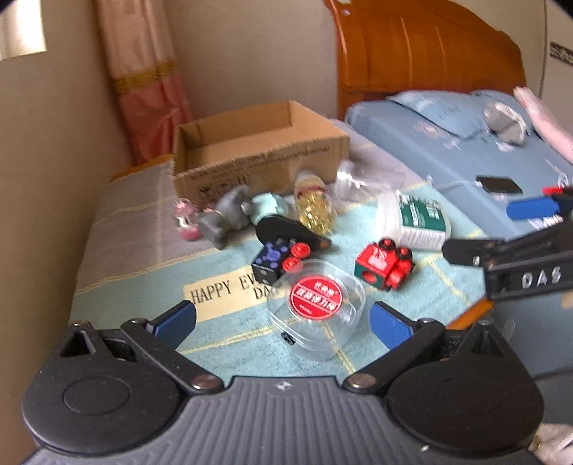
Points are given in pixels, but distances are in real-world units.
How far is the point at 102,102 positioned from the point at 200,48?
20.33 inches

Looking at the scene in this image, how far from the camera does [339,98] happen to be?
1067mm

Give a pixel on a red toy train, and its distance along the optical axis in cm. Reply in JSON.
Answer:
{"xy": [385, 263], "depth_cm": 24.2}

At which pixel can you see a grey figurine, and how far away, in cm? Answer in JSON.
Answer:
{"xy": [222, 218], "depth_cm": 30.0}

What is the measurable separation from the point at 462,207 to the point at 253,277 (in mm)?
601

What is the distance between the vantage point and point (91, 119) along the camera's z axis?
50.3cm

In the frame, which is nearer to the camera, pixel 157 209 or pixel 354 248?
pixel 354 248

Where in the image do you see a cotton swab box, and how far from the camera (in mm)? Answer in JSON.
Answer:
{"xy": [415, 218], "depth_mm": 263}

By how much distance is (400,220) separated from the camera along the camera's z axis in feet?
0.863

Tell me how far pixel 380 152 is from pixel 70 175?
2.013 ft

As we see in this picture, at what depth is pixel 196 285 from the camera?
0.277m

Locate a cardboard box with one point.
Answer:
(258, 150)

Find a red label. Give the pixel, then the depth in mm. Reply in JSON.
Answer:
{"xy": [317, 304], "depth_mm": 204}

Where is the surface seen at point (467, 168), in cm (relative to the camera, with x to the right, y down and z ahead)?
(52.6, -20.8, 61.4)

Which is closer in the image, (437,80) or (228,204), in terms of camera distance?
(228,204)

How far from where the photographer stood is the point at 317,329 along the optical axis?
193mm

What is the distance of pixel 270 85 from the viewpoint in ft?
3.463

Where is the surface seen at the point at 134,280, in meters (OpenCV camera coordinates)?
(-0.180, 0.047, 0.286)

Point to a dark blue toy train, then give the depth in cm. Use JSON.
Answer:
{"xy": [278, 259], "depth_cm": 25.8}

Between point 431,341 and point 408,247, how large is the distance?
0.726ft

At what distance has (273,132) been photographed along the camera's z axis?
1.742 feet

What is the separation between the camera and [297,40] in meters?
0.930

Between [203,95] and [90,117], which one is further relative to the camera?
[203,95]
